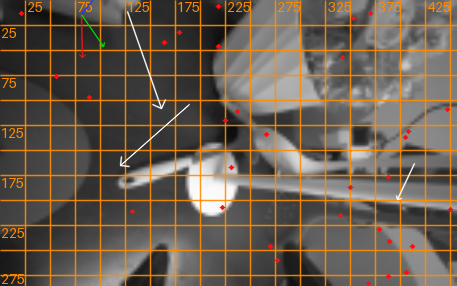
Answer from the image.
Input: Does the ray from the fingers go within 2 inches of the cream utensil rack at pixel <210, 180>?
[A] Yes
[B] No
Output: B
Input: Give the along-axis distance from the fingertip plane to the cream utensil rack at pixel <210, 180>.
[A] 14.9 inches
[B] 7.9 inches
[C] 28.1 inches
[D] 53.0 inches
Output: B
